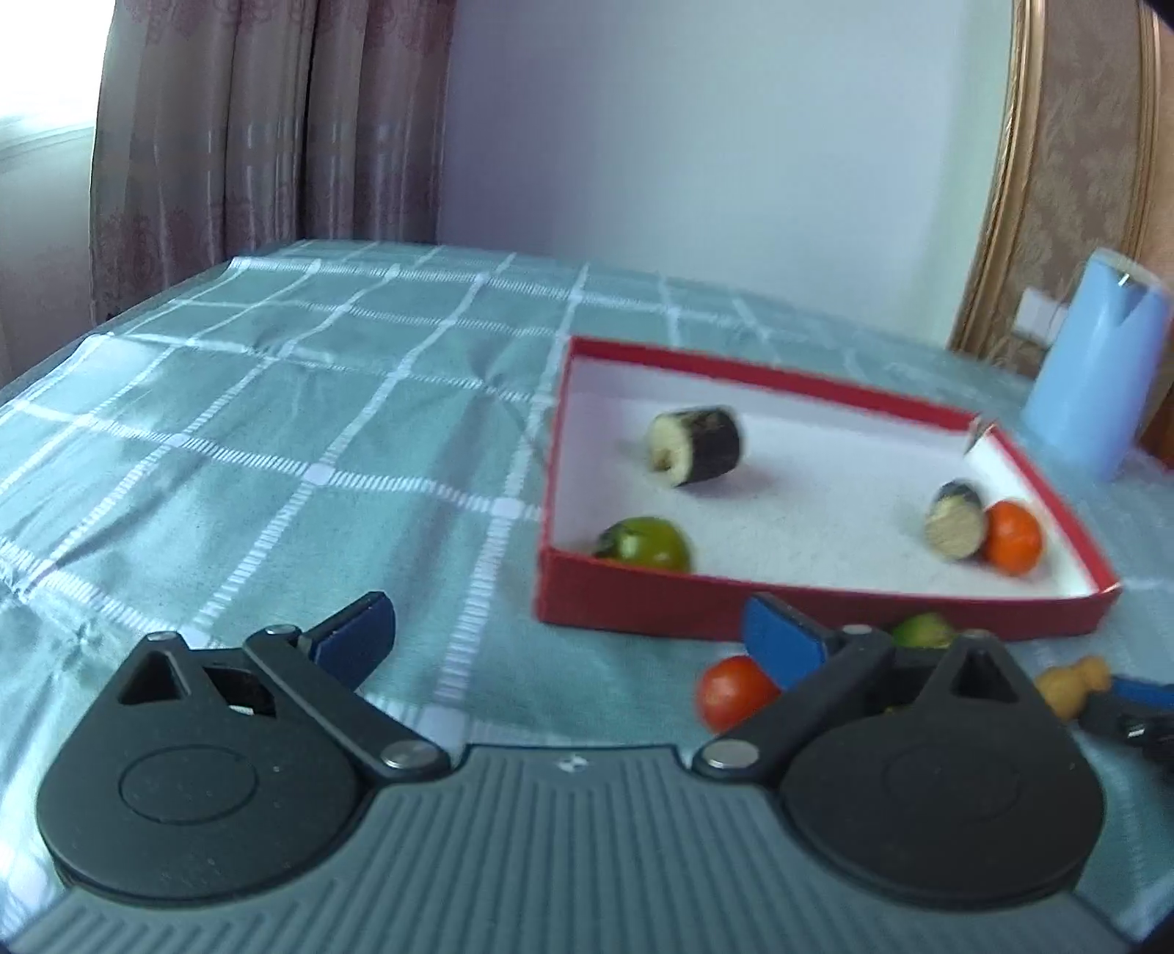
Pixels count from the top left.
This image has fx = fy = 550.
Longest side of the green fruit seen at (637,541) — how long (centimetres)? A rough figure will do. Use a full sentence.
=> Measured along its longest side, the green fruit seen at (637,541) is about 3 cm.
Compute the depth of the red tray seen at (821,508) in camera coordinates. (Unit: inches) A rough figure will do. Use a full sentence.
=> The red tray seen at (821,508) lies at roughly 10 in from the camera.
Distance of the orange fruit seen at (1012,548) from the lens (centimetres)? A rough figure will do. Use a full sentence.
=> Relative to the camera, the orange fruit seen at (1012,548) sits at a depth of 22 cm.
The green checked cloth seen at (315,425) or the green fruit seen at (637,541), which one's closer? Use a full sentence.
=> Comparing how far the green fruit seen at (637,541) and the green checked cloth seen at (315,425) are from the camera, the nearer is the green fruit.
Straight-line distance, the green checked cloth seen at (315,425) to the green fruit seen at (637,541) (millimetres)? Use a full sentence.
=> As the crow flies, the green checked cloth seen at (315,425) to the green fruit seen at (637,541) is 182 mm.
